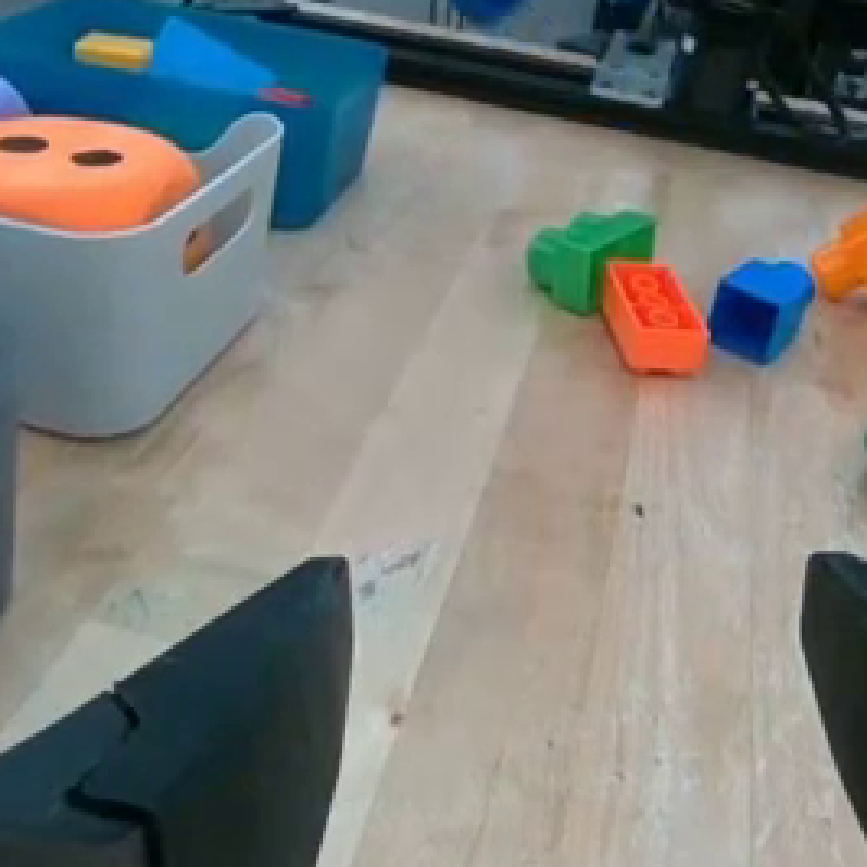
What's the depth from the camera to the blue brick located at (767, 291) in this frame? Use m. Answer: Close to 0.476 m.
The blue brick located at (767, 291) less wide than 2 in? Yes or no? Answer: Yes.
